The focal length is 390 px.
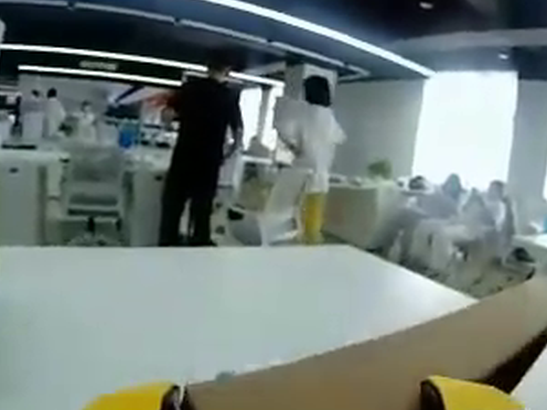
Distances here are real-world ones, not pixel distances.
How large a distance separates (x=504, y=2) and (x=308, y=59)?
3.61 meters

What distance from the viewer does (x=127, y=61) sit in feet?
19.47

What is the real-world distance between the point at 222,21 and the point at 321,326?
16.733 ft

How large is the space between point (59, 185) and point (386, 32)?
13.686 feet

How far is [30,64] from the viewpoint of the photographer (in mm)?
5239

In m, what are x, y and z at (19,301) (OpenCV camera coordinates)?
(-0.455, 0.164, 0.561)

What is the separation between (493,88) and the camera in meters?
4.51

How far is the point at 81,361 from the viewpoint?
1.462 ft

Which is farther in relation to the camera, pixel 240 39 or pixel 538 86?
pixel 240 39

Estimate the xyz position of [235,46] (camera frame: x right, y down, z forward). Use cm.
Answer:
(-64.6, -253.1, 581.6)

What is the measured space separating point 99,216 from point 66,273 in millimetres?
2357

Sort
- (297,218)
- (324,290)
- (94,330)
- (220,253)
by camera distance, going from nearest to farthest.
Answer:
(94,330), (324,290), (220,253), (297,218)

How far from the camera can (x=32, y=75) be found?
5.34 m

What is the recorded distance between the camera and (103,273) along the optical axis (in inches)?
29.96

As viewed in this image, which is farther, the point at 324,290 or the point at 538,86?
the point at 538,86

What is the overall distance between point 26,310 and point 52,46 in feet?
20.46

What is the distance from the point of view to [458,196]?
4018 millimetres

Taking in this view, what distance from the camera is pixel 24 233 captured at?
256.0 centimetres

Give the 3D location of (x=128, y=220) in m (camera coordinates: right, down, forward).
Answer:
(-1.175, 0.120, 2.980)

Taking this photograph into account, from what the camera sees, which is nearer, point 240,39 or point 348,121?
point 240,39

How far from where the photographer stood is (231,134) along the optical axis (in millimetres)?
2858

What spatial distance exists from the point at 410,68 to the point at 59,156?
4933 millimetres

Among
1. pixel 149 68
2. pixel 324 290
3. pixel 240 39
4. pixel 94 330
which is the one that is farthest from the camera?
pixel 149 68
